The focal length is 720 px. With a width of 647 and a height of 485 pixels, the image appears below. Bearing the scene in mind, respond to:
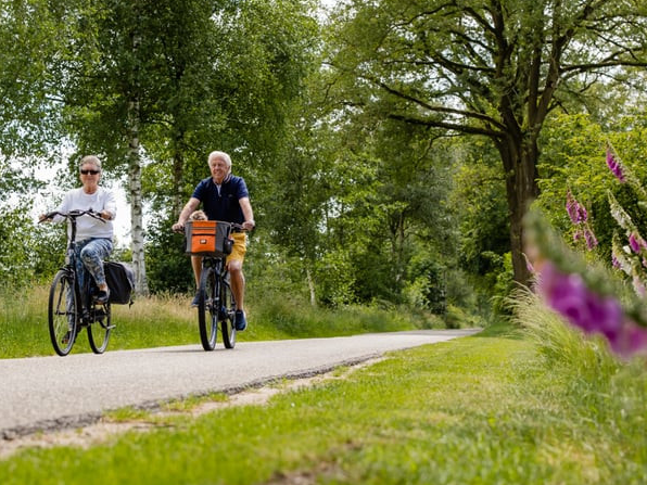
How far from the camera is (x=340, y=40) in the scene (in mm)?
23037

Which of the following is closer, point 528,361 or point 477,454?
point 477,454

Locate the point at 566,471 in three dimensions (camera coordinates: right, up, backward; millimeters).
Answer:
(879, -829, -2594)

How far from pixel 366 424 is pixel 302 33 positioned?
20.4m

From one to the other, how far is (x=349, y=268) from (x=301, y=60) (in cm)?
1407

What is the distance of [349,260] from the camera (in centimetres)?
3480

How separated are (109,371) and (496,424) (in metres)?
3.56

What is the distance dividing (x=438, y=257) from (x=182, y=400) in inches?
1802

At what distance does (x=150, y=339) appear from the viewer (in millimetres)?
11850

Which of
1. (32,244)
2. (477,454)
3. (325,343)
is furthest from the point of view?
(32,244)

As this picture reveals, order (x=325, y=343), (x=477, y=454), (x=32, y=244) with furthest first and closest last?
(x=32, y=244) > (x=325, y=343) > (x=477, y=454)

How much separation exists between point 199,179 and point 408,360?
58.2 ft

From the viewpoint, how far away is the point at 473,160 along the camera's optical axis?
3442cm

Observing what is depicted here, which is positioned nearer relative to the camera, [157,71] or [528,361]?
[528,361]

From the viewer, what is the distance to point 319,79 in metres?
24.6

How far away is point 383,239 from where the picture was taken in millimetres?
46777

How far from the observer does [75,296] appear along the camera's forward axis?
316 inches

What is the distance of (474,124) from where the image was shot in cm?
2855

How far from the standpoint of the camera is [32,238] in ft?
77.0

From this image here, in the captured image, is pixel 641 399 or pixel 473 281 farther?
pixel 473 281

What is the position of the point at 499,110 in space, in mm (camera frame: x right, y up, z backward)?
(5988, 4494, -24315)

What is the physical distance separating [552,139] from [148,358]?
20.9m

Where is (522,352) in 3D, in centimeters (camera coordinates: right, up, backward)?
(274, -151, -986)
